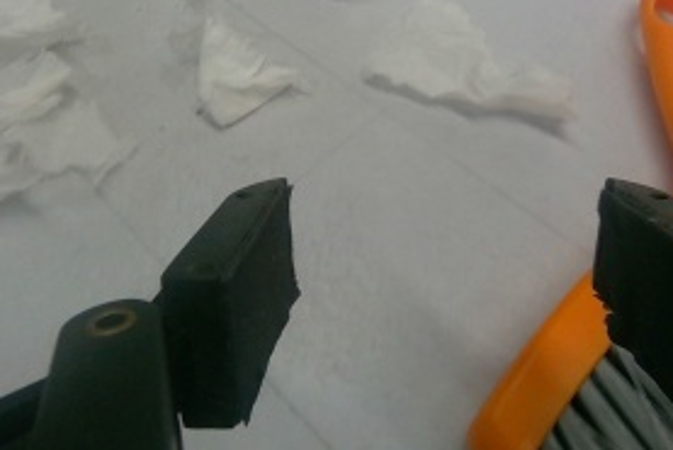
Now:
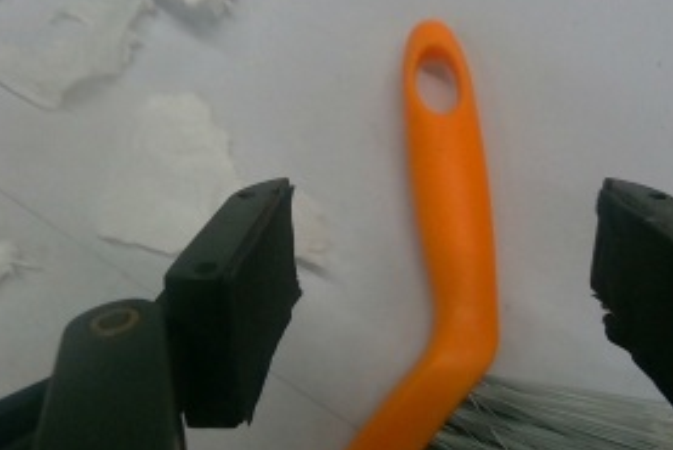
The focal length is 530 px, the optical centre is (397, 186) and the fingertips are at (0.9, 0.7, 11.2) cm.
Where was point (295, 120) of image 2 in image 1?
[540, 33]
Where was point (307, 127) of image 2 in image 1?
[551, 39]
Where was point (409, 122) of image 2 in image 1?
[647, 35]
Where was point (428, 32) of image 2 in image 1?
out of view
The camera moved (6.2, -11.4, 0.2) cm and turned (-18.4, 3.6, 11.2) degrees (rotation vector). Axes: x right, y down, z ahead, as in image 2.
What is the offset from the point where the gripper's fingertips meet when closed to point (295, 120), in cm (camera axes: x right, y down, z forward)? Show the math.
Same point in image 1: (540, 33)
Lens distortion: small
Without the rotation = (540, 33) rotated by (18.4, -3.6, -11.2) degrees = (470, -201)
Disparity in y = -201 - 120 = -321 px
Pixels from centre = -201 - 186 = -387 px
Depth = (focal length · move down - pixels from centre · move ahead) / disparity = (530 · (-11.4) - (-387) · 0.2) / (-321) = (-6042 - (-77.4)) / (-321) = -5964.6 / (-321) = 18.6 cm
Right of the camera = (x - centre x) · depth / focal length = (295 - 397) · 18.6 / 530 = -3.6 cm
Down from the camera = (y - centre y) · depth / focal length = (120 - 186) · 18.6 / 530 = -2.3 cm
Offset = (right, down, depth) - fingertips = (-3.6, -2.3, 18.6) - (0.9, 0.7, 11.2) = (-4.5, -3.0, 7.4) cm
Would the fingertips close on that exact spot? no
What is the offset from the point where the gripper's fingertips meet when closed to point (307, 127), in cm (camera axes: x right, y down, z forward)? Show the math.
Same point in image 1: (551, 39)
Lens distortion: small
Without the rotation = (551, 39) rotated by (18.4, -3.6, -11.2) degrees = (484, -195)
Disparity in y = -195 - 127 = -322 px
Pixels from centre = -195 - 186 = -381 px
Depth = (focal length · move down - pixels from centre · move ahead) / disparity = (530 · (-11.4) - (-381) · 0.2) / (-322) = (-6042 - (-76.2)) / (-322) = -5965.8 / (-322) = 18.5 cm
Right of the camera = (x - centre x) · depth / focal length = (307 - 397) · 18.5 / 530 = -3.1 cm
Down from the camera = (y - centre y) · depth / focal length = (127 - 186) · 18.5 / 530 = -2.1 cm
Offset = (right, down, depth) - fingertips = (-3.1, -2.1, 18.5) - (0.9, 0.7, 11.2) = (-4.0, -2.8, 7.3) cm
Would the fingertips close on that exact spot? no
